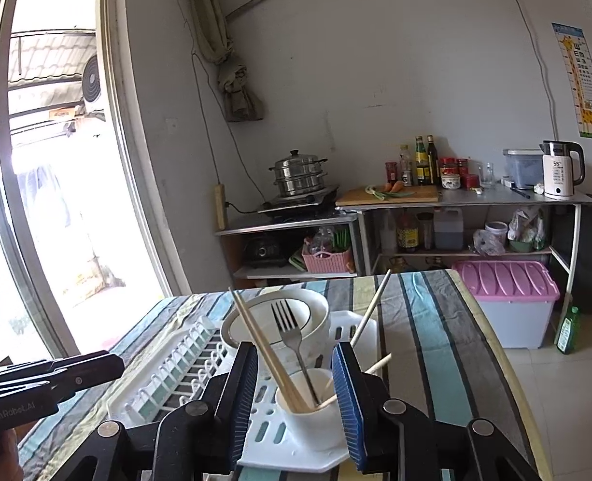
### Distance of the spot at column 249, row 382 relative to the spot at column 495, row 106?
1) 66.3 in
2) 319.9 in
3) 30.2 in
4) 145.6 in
1) 66.3 in

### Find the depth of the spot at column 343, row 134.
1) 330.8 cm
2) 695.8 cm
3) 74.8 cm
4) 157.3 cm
4) 157.3 cm

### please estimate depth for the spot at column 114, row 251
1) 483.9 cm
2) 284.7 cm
2) 284.7 cm

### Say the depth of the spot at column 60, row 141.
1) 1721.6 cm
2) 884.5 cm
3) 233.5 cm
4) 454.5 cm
3) 233.5 cm

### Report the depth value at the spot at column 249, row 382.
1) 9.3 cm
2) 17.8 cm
1) 9.3 cm

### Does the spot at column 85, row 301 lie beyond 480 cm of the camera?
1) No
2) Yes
1) No

